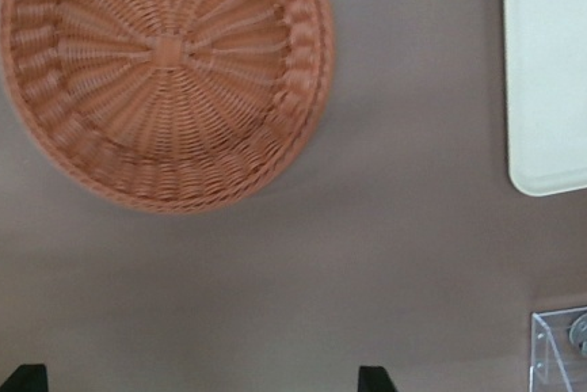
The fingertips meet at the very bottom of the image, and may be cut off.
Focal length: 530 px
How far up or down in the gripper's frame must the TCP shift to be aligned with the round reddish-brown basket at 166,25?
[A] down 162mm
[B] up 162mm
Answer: [B] up 162mm
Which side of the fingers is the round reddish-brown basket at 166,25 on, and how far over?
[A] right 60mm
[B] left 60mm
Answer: [B] left 60mm
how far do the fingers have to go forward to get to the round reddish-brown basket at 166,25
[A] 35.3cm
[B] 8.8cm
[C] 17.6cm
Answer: [A] 35.3cm
